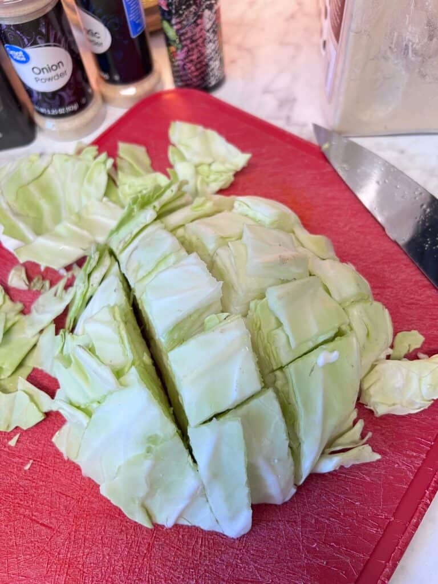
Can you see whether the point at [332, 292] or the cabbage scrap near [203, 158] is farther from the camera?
The cabbage scrap near [203, 158]
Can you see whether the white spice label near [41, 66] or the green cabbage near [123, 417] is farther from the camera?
The white spice label
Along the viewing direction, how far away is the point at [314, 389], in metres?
Approximately 0.406 m
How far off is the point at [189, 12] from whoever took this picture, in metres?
Approximately 0.500 m
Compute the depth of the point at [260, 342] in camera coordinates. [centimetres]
Approximately 41.9 cm
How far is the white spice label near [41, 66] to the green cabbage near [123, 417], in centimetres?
Approximately 22.7 cm
